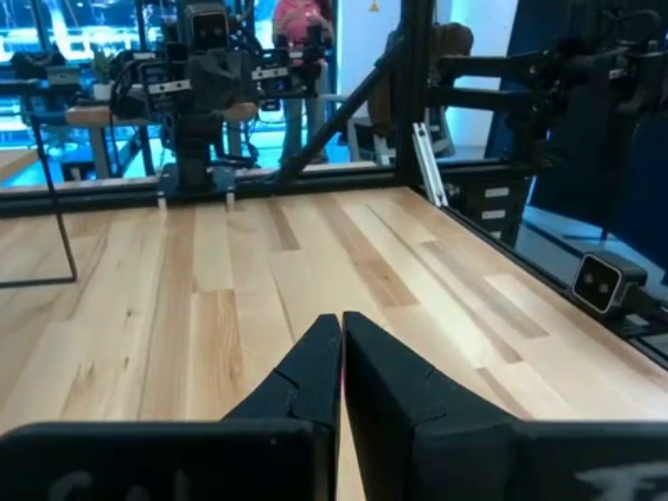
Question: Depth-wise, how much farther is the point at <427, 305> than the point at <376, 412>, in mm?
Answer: Approx. 373 mm

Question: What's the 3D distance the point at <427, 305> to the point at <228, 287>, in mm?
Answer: Approx. 204 mm

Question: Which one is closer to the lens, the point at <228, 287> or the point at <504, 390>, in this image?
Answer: The point at <504, 390>

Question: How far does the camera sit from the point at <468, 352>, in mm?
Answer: Approx. 382 mm

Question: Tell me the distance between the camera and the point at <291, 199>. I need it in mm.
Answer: Approx. 733 mm

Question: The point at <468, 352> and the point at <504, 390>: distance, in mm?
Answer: Approx. 47 mm

